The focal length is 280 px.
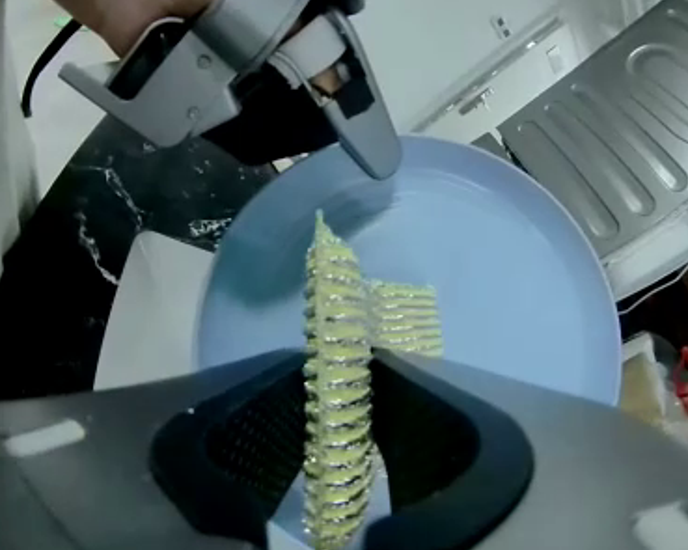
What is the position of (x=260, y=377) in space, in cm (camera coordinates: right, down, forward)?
(-2.4, 3.0, 8.1)

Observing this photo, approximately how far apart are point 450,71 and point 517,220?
2.335 meters

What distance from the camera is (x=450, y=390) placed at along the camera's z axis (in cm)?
7.3

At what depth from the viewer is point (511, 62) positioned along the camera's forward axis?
164.6 centimetres

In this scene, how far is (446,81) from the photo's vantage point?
1840 mm

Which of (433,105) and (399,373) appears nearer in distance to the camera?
(399,373)

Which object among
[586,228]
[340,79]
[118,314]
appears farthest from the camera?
[586,228]

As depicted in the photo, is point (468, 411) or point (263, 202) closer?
point (468, 411)

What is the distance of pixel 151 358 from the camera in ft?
0.683

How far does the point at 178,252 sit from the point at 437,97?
244.0cm

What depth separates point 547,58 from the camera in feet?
5.258

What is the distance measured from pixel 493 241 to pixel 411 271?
0.192 ft

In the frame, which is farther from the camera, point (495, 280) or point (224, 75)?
point (495, 280)

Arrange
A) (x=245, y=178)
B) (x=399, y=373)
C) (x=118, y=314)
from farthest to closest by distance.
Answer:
(x=245, y=178) → (x=118, y=314) → (x=399, y=373)

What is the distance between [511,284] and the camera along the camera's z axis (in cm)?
16.5

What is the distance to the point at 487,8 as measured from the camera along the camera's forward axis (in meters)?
1.294

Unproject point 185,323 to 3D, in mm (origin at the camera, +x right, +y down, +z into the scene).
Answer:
(-141, 48, 240)

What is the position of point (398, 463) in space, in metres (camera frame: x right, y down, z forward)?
(0.019, 0.068, 0.095)

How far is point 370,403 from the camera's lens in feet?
0.331

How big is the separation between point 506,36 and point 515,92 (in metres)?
0.554

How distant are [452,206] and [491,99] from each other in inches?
103.27

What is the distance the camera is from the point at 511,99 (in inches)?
78.05

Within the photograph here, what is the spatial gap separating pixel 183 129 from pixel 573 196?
711 millimetres
